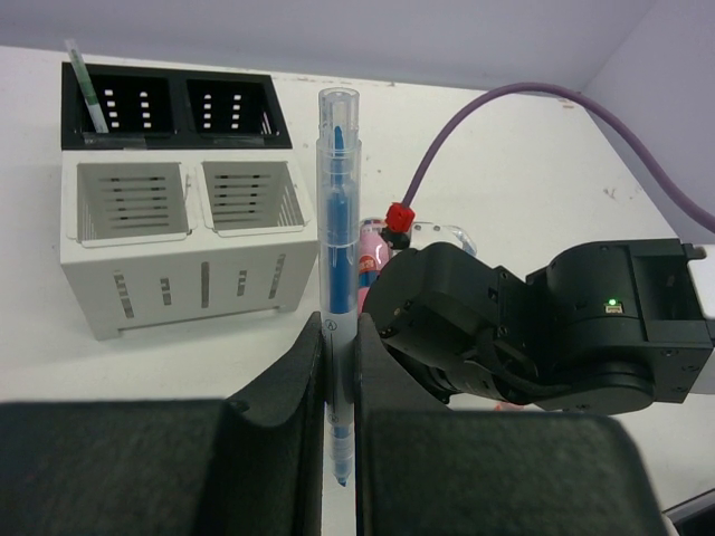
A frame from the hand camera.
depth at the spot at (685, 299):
199 mm.
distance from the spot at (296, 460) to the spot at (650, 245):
218 mm.
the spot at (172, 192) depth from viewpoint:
381 mm.
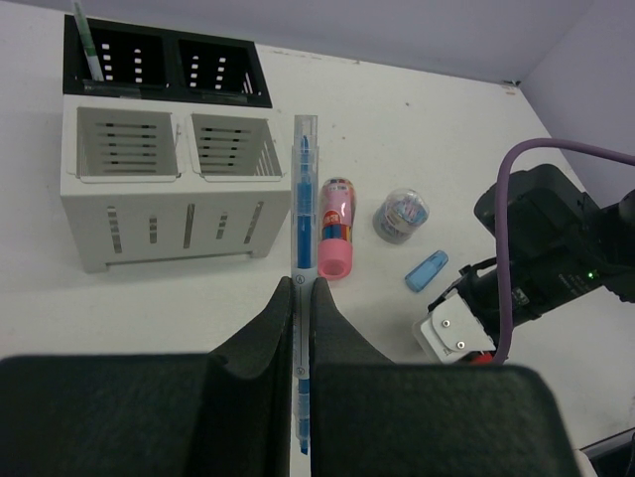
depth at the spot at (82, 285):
373 mm.
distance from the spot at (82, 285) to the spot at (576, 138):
953 mm.
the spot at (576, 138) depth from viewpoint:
836 mm.
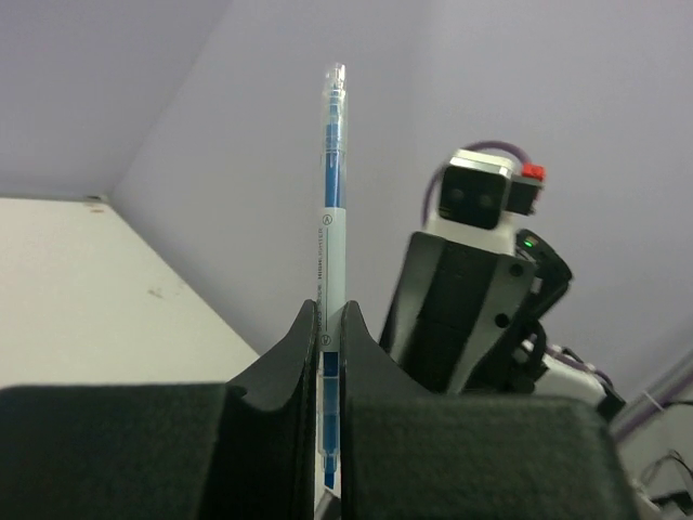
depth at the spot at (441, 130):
736 mm.
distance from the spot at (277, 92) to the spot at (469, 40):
364 mm.
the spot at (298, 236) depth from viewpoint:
829 mm.
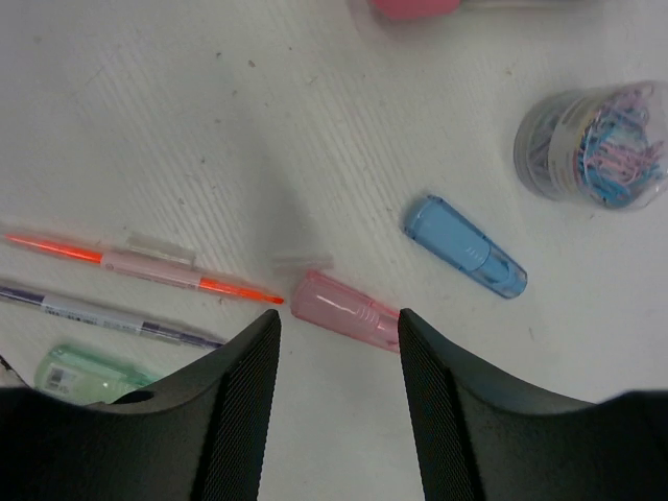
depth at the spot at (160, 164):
200 mm.
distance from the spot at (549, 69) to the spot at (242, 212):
181 mm.
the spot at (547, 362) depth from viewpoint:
274 mm.
